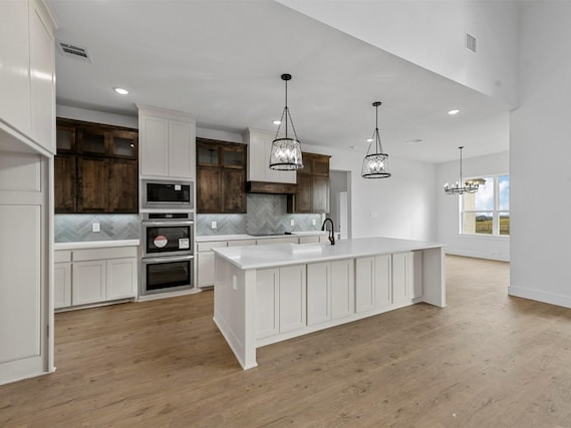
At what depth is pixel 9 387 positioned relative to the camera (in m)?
2.03

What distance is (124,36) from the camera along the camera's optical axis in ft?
7.89

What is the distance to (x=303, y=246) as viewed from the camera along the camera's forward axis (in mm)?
3231

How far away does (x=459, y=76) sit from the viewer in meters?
3.10

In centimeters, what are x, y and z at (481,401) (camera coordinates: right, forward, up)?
(128, 177, -122)

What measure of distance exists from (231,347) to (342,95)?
10.4 ft

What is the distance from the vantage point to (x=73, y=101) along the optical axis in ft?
12.5

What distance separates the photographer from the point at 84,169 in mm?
3772

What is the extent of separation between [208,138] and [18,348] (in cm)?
371

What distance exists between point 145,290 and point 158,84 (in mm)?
2737

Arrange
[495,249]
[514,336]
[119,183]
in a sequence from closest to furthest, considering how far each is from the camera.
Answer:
[514,336] → [119,183] → [495,249]

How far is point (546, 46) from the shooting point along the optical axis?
3625 mm

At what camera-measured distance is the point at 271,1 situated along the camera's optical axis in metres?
1.99

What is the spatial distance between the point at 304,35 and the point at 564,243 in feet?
13.5

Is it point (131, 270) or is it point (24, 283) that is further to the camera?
point (131, 270)

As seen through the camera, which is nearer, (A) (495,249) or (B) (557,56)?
(B) (557,56)

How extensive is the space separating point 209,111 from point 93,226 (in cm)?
238

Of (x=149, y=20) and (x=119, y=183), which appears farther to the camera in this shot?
(x=119, y=183)

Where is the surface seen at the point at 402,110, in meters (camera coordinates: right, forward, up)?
(1.72, 4.00, 1.51)

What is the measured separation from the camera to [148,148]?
4.00m

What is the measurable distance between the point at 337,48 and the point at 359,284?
241 centimetres

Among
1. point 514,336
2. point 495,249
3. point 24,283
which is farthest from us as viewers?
point 495,249

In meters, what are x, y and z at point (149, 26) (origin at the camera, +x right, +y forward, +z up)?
(-1.11, 2.27, 1.53)
